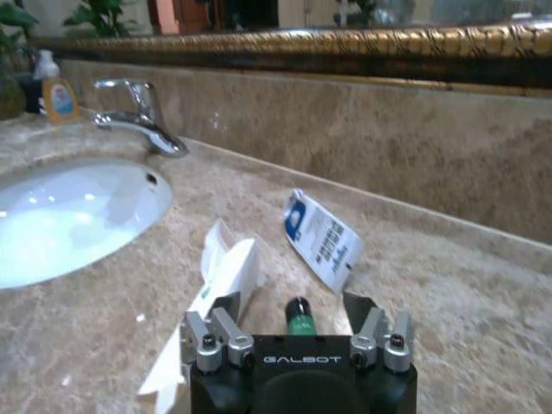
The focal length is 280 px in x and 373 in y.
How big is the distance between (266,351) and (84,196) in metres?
0.584

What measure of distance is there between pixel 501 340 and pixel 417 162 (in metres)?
0.197

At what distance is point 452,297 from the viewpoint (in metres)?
0.277

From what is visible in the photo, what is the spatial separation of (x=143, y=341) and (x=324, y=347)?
0.190 metres

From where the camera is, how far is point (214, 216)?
0.414m

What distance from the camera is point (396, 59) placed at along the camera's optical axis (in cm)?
36.3

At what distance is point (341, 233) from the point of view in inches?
11.53

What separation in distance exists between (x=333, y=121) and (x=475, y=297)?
265 mm

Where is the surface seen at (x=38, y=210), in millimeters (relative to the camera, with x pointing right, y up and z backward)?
(-449, 3, -521)

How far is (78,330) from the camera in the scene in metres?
0.267

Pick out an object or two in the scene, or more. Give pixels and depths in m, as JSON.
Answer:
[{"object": "flat white strip", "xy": [227, 274], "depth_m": 0.250}, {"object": "blue-labelled white sachet", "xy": [321, 239], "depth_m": 0.309}]

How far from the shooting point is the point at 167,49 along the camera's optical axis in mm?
642

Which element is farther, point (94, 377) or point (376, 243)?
point (376, 243)

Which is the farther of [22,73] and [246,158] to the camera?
[22,73]

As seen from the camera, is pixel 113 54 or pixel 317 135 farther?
pixel 113 54

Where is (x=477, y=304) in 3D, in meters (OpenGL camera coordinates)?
(0.191, -0.066, -0.269)

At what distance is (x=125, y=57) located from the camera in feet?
2.534

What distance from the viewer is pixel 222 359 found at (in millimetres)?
126
